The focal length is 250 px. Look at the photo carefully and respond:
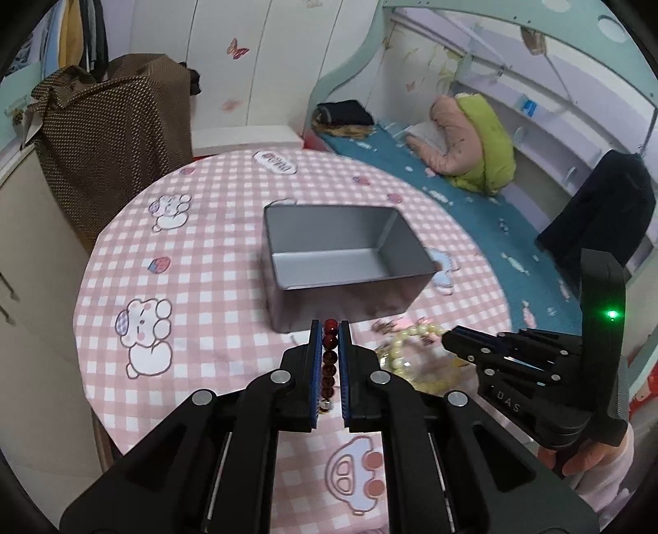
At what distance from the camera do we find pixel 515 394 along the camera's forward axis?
0.099m

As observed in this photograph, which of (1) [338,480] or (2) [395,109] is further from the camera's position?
(2) [395,109]

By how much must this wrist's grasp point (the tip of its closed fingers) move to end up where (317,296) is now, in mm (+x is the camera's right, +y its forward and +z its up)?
(-8, 53, 11)

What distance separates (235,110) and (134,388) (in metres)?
1.504

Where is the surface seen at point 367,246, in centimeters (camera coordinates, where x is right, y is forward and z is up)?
(4.6, 30.4, 2.2)

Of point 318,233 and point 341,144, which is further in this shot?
point 341,144

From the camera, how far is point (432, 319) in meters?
0.260

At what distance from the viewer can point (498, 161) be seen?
114.2 cm

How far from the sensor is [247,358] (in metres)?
0.192

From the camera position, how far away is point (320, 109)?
1.265 meters

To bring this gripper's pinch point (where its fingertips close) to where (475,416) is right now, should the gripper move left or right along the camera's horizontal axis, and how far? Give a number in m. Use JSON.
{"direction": "right", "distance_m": 0.043}

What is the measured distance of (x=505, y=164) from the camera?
1.152 m

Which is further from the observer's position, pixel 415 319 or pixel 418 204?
pixel 418 204

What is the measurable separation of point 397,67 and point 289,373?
6.291 feet

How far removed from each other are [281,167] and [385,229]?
0.227 m

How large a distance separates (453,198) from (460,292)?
1.048 meters

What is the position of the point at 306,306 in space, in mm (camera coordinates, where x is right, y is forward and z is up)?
(-18, 190, -32)

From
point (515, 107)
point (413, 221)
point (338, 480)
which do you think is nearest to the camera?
point (338, 480)

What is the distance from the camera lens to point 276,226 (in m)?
0.242

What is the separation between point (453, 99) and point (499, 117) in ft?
1.399

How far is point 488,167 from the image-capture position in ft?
3.819

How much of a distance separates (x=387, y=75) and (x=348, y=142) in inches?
26.78

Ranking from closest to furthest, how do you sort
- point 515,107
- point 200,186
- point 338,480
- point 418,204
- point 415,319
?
point 338,480 → point 415,319 → point 200,186 → point 418,204 → point 515,107

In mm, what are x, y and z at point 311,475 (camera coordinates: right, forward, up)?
(-13, 137, -155)

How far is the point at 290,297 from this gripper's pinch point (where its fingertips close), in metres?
0.052

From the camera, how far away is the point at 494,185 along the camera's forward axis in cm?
123.0

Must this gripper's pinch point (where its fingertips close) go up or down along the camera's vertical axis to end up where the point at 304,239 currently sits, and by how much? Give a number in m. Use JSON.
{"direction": "up", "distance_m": 0.061}
